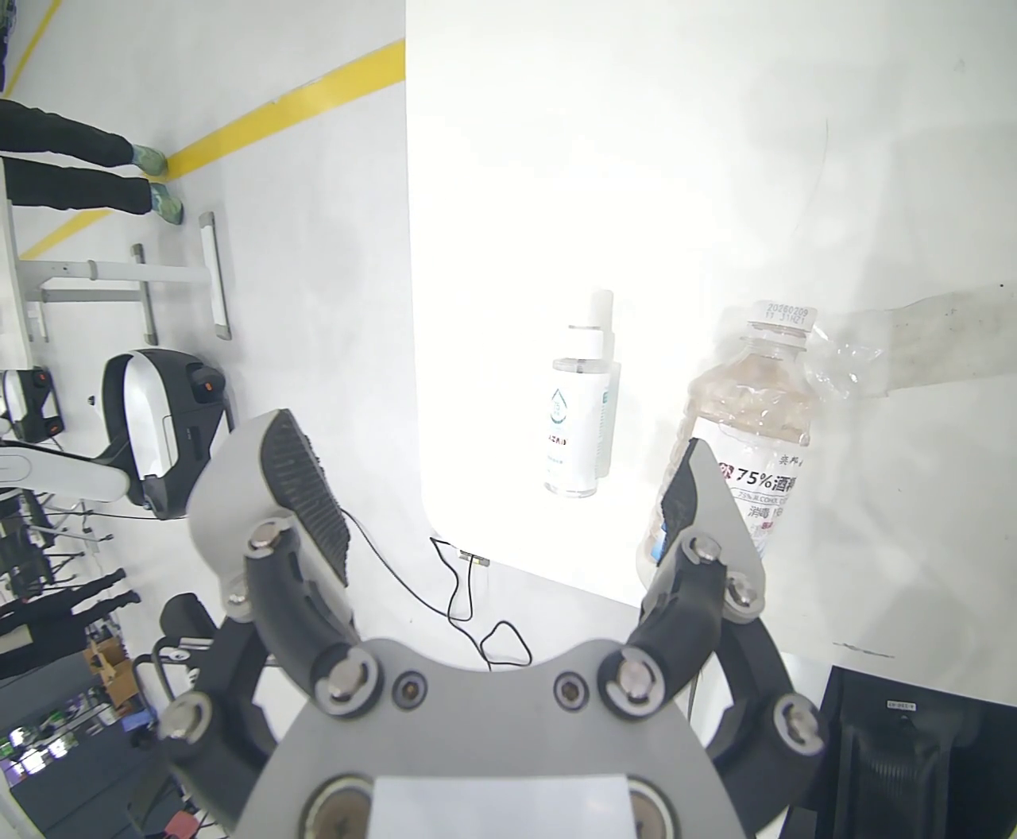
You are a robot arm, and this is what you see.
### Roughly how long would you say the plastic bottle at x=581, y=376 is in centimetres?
13.0

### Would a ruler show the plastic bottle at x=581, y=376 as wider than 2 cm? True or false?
true

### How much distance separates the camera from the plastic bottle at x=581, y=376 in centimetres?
24.6

